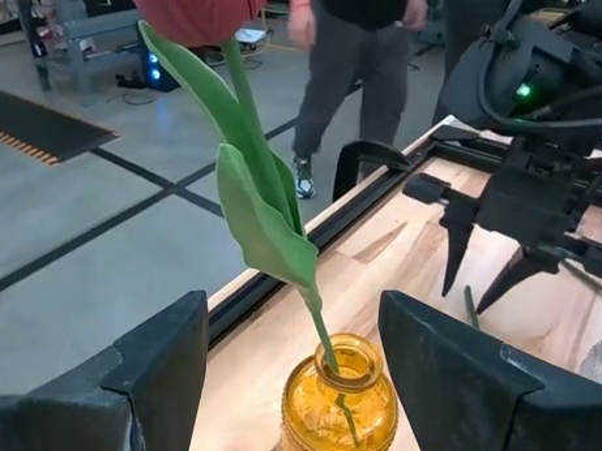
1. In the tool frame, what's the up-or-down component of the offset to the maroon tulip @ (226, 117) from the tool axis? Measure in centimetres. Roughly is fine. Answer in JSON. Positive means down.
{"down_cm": -5}
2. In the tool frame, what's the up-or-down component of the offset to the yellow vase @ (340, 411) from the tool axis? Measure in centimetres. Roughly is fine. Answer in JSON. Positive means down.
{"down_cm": 10}
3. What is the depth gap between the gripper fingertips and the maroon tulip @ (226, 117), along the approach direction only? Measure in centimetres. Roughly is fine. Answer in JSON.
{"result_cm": 3}
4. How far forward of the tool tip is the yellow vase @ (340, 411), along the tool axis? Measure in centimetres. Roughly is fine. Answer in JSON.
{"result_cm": 8}
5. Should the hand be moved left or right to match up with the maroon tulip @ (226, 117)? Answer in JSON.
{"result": "left"}
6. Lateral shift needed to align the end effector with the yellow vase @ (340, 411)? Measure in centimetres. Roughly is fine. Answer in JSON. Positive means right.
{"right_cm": 3}
